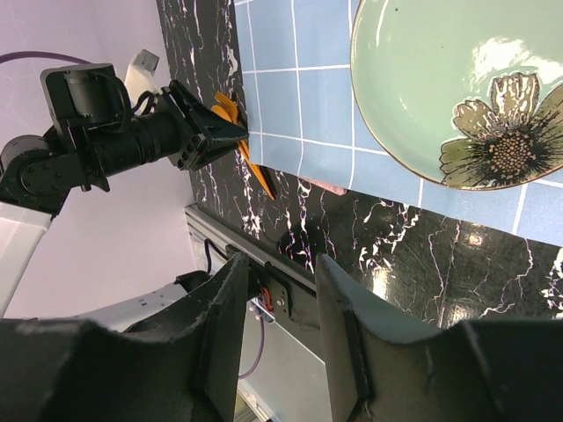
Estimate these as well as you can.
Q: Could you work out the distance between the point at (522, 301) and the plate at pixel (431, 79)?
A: A straight line from the point at (522, 301) to the plate at pixel (431, 79) would be 0.196 metres long.
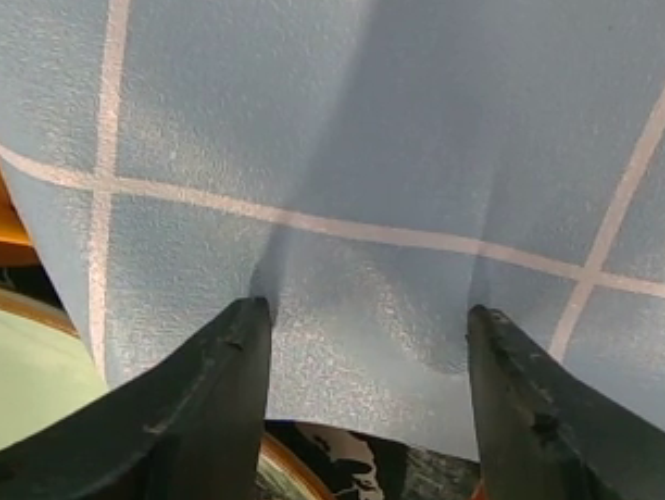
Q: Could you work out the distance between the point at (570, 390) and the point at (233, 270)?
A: A straight line from the point at (570, 390) to the point at (233, 270) would be 0.068 metres long.
